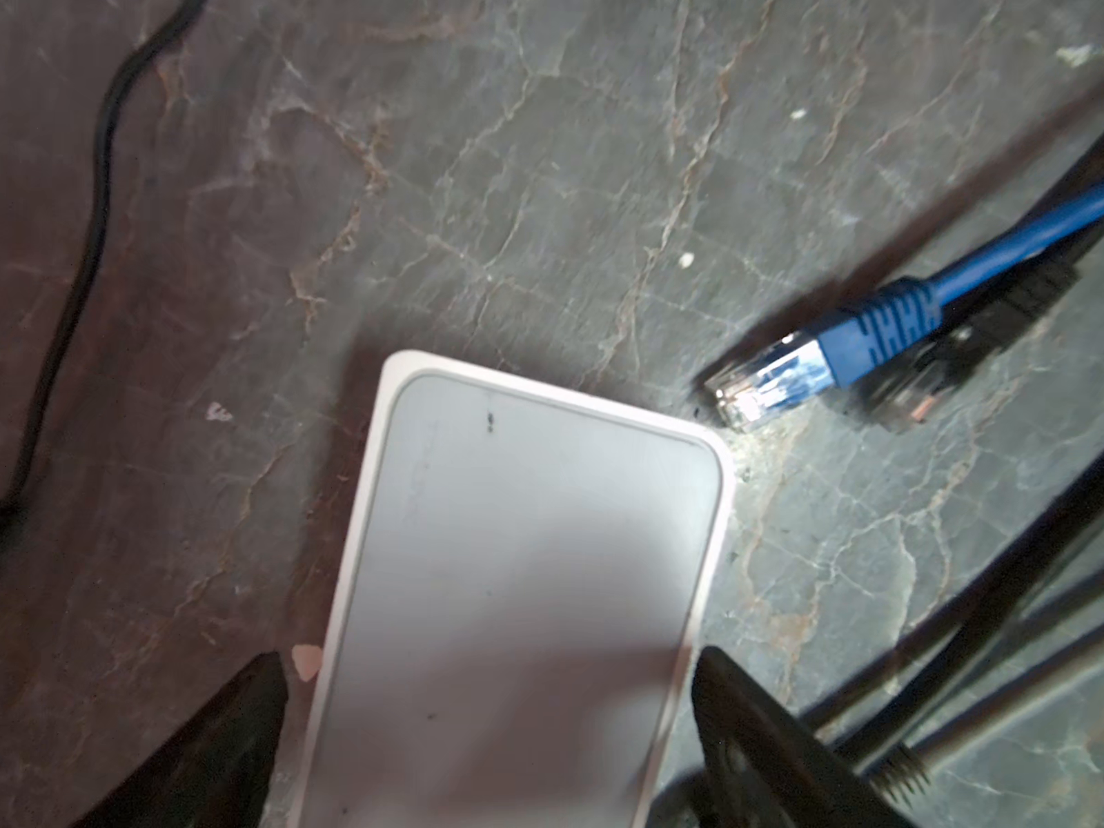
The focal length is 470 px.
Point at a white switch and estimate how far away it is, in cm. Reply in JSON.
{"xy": [533, 573], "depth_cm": 9.0}
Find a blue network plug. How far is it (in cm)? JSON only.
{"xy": [770, 380], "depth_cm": 10.0}
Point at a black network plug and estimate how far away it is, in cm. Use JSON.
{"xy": [906, 409], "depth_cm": 9.7}
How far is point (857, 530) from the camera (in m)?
0.112
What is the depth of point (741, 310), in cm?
10.8
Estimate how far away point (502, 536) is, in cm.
9.0
